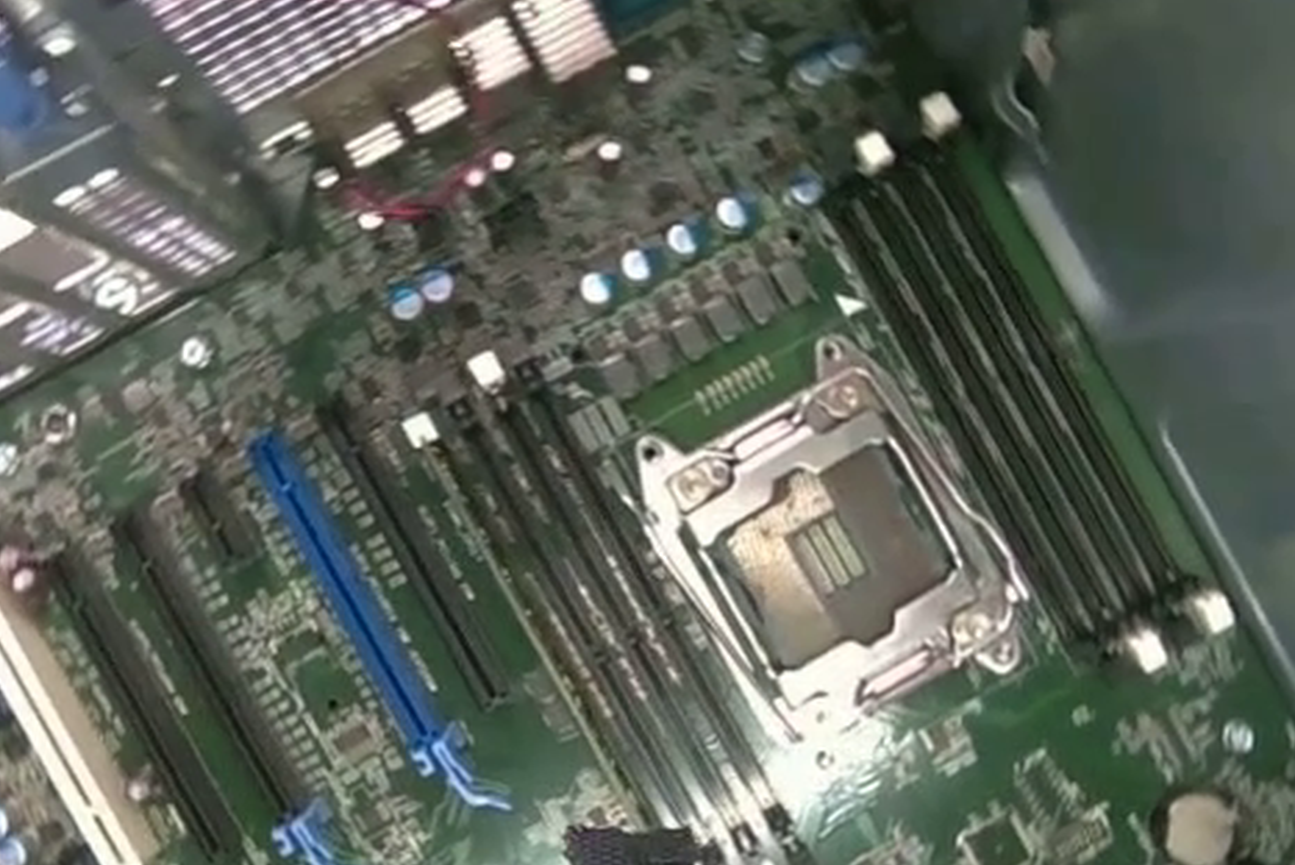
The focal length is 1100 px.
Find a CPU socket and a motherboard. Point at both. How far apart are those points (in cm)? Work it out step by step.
CPU socket: at (821, 532), depth: about 29.4 cm
Motherboard: at (685, 474), depth: about 28.9 cm
Gap across the image: about 4.0 cm
Depth gap = 29.4 - 28.9 = 0.5 cm
Straight-line distance = sqrt(gap across the image^2 + depth gap^2) = sqrt(4.0^2 + 0.5^2) = 4.0 cm
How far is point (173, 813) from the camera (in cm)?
29.0
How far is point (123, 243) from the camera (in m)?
0.23
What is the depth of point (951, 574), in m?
0.29
